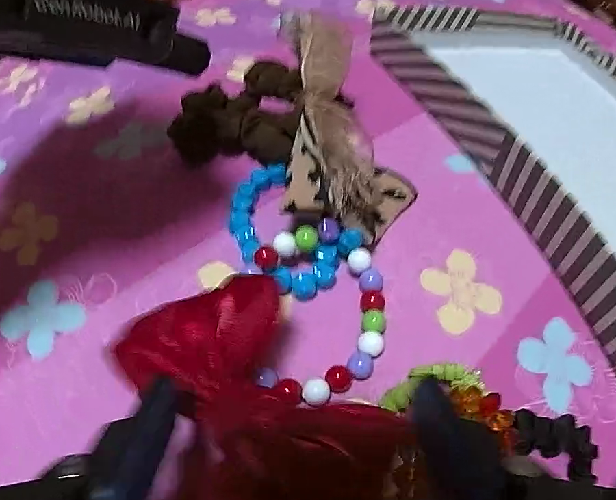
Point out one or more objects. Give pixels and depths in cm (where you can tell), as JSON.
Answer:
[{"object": "blue bead bracelet", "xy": [248, 226]}, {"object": "black scrunchie", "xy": [559, 438], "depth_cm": 12.4}, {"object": "multicolour bead bracelet", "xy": [371, 322]}, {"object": "red mesh bow", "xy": [217, 329]}]

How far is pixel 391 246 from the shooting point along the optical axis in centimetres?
18.4

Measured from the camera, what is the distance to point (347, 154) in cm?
17.3

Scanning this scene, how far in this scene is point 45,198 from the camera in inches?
7.71

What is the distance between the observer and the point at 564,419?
12.8 cm

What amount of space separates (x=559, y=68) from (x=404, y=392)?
1.129 ft

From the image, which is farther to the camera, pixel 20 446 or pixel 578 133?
pixel 578 133

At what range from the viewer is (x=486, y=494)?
0.210ft

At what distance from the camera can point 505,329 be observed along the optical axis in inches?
6.36

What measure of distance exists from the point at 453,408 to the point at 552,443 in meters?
0.071

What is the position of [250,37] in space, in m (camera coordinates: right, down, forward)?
(-0.044, -0.169, 0.304)

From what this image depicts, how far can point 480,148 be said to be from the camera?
20.9 cm

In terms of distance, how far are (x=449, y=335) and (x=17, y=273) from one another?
0.643 ft

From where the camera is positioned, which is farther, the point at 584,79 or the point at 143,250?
the point at 584,79

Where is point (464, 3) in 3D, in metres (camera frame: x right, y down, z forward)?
(0.179, -0.280, 0.397)

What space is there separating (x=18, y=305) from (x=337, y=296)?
14.3 centimetres

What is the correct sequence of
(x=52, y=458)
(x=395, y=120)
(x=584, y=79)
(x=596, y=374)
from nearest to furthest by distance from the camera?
1. (x=52, y=458)
2. (x=596, y=374)
3. (x=395, y=120)
4. (x=584, y=79)

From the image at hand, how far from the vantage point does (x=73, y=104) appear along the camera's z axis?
25.0 centimetres
